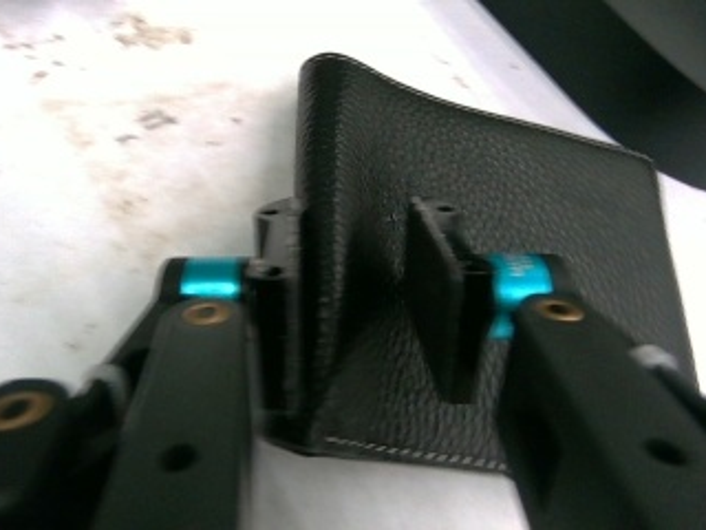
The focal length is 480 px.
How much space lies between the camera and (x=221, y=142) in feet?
0.406

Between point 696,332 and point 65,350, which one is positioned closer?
point 65,350

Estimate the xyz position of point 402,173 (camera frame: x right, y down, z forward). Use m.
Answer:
(0.012, -0.023, 0.119)

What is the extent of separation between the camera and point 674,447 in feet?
0.173

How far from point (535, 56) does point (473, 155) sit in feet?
0.260

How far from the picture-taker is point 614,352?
6.6 cm

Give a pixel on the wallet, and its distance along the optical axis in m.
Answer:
(512, 199), 0.126 m

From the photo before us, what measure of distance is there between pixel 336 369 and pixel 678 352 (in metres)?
0.087

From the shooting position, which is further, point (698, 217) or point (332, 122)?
point (698, 217)

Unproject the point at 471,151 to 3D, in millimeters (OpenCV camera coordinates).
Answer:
(31, -30, 130)

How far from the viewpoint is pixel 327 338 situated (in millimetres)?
93

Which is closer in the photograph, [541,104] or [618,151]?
[618,151]

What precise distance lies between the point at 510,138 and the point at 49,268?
0.393 feet

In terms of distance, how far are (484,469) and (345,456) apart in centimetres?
2.9

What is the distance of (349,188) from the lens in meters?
0.107

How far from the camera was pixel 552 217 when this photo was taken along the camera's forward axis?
12.8 cm

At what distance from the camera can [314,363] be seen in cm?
9.1

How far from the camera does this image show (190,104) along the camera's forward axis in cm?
12.5
